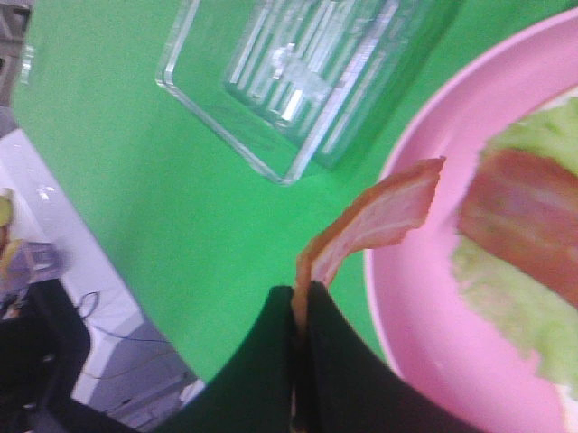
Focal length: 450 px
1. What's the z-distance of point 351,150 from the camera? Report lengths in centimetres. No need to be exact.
27 centimetres
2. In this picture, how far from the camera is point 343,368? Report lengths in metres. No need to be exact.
0.08 metres
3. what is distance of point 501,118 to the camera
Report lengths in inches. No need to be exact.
8 inches
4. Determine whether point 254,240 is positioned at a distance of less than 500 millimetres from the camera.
yep
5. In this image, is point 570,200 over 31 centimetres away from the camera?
nope
